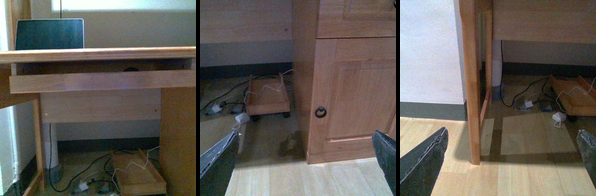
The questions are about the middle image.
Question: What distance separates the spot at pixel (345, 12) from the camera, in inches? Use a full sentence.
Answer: The camera sees the spot at pixel (345, 12) at a depth of 16.1 in.

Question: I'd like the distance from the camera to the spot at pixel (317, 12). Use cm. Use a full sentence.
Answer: Looking through the camera, the spot at pixel (317, 12) is about 40.3 cm away.

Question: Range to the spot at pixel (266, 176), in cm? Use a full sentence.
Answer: The spot at pixel (266, 176) has a depth from the camera of 67.3 cm.

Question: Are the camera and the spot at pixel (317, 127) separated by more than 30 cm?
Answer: Yes

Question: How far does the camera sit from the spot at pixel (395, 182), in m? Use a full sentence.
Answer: The distance from the camera to the spot at pixel (395, 182) is 0.084 m.

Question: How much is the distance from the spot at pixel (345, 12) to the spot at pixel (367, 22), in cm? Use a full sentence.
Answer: The spot at pixel (345, 12) and the spot at pixel (367, 22) sit about 6.5 cm from each other.

